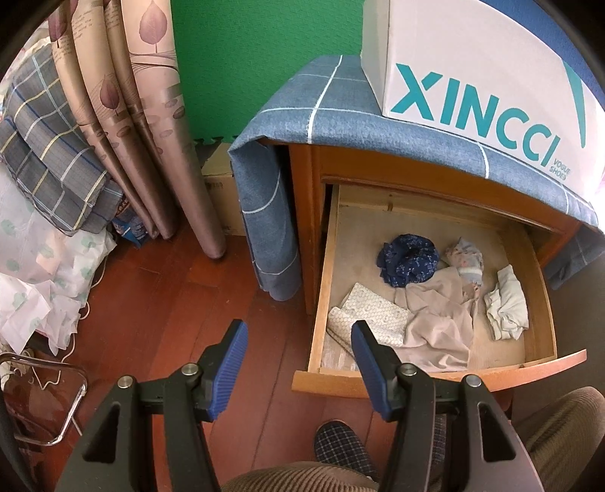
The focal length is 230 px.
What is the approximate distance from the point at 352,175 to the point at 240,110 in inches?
20.21

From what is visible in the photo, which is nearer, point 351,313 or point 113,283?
point 351,313

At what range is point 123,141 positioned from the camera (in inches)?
16.46

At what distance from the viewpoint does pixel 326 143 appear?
13.2cm

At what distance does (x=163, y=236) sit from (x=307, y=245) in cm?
61.2

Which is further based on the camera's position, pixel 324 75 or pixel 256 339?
pixel 256 339

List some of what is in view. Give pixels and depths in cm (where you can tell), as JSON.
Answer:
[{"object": "open drawer", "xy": [545, 341]}, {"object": "blue checked cloth", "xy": [325, 110], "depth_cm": 13.7}, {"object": "wooden cabinet", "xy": [303, 197], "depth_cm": 25.5}, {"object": "underwear", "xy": [442, 314], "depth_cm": 26.6}]

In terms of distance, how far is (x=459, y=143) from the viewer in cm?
12.2

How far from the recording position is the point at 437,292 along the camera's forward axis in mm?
288

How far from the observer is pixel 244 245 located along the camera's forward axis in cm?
69.6

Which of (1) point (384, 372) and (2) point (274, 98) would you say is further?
(2) point (274, 98)

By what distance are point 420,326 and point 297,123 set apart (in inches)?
10.05

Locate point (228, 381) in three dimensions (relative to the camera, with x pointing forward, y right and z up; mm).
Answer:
(78, -27, -47)

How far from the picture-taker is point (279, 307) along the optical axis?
583mm

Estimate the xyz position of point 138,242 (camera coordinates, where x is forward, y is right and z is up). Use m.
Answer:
(0.725, -0.601, 0.066)

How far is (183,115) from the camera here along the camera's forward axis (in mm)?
342

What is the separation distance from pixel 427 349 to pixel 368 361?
19.9 cm

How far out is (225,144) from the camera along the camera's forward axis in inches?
24.56
